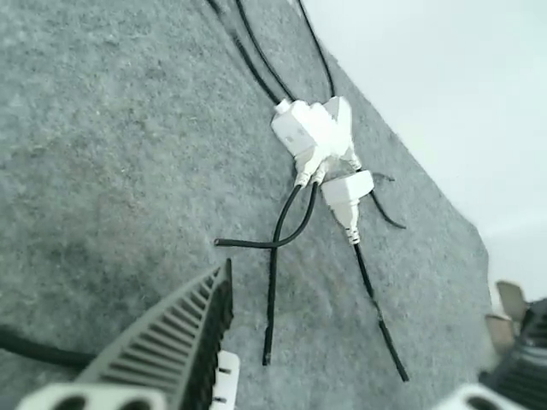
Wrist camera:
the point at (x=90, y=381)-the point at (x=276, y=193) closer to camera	the point at (x=90, y=381)
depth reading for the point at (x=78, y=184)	17.4 centimeters
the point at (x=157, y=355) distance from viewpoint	7.9 centimeters
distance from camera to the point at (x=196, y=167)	23.1 centimeters
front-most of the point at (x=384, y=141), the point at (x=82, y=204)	the point at (x=82, y=204)
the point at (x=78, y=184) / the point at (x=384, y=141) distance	41.0 centimeters
